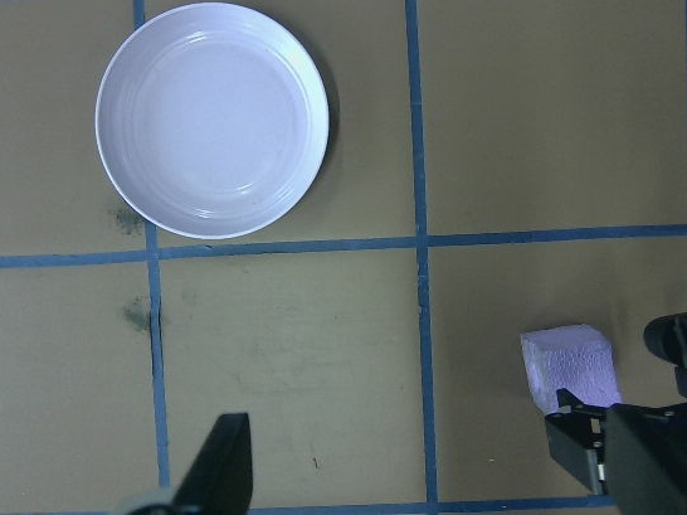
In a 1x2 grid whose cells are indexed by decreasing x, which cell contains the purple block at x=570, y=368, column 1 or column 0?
Column 0.
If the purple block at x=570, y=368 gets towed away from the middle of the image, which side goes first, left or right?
Right.
